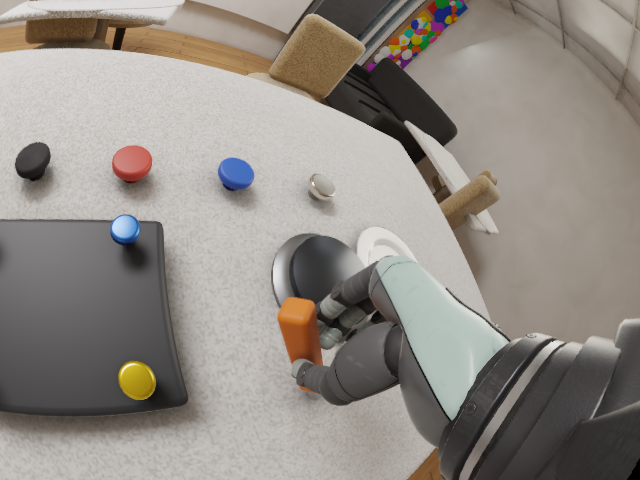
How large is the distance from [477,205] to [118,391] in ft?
5.105

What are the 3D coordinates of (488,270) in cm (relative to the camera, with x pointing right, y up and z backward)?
(196.8, -35.6, -245.5)

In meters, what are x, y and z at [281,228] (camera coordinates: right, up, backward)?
(-0.050, 0.015, -0.322)

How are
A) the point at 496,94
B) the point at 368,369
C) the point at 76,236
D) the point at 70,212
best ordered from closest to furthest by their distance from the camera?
the point at 368,369, the point at 76,236, the point at 70,212, the point at 496,94

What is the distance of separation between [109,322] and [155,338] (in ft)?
0.125

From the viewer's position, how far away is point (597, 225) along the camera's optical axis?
4.649 ft

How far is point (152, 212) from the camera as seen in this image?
224 millimetres

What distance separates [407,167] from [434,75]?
3288 millimetres

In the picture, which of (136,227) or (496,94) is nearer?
(136,227)

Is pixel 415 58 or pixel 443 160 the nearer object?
pixel 443 160

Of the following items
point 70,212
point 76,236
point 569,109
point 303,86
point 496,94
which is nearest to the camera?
point 76,236

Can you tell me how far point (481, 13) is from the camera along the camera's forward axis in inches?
79.44

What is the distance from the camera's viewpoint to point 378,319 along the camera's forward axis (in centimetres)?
17.6

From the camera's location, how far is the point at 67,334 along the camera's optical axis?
0.337ft

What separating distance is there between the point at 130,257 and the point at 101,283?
3.4 cm

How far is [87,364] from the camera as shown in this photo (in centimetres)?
10.4

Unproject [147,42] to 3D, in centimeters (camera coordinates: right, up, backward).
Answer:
(-168.6, 193.1, -148.2)

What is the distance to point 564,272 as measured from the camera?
1728 millimetres

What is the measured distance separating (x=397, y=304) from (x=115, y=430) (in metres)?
0.231

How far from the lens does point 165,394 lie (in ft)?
0.427

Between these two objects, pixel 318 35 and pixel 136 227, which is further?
pixel 318 35

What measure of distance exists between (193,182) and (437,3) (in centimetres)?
410.4

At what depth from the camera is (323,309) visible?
0.582 ft
